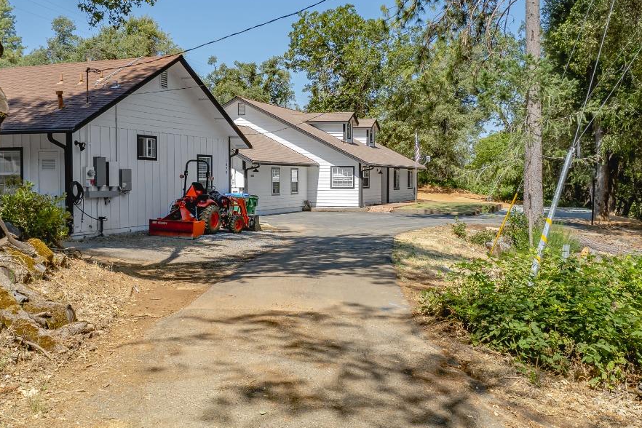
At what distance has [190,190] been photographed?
54.6 ft

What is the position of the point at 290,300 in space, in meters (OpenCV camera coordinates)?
(-0.45, 1.21, 8.27)

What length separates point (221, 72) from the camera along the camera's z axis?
5485cm

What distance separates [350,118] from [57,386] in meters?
31.1

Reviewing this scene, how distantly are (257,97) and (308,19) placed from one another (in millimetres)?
8688

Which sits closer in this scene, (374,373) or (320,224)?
(374,373)

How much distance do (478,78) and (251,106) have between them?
67.7ft

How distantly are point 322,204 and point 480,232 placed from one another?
1518 cm

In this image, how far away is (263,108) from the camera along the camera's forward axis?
106ft

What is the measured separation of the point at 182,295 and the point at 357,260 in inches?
187

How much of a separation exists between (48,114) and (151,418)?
41.6 feet

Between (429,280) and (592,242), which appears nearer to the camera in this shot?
(429,280)

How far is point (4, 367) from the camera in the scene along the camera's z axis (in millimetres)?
4933

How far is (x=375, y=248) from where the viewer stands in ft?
47.8

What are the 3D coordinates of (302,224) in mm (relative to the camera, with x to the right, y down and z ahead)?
(-755, 374, 22479)

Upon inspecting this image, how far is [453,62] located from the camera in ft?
51.2

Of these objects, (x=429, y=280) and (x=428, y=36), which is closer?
(x=429, y=280)

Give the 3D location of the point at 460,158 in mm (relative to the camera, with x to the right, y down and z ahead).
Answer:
(11975, -4918, 50950)

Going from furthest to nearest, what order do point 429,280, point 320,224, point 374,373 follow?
1. point 320,224
2. point 429,280
3. point 374,373

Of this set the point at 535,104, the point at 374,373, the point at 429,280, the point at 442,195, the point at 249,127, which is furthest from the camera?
the point at 442,195

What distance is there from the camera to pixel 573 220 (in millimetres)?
29260

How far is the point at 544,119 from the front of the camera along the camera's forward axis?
44.4 feet

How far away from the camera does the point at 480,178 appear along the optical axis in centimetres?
1509
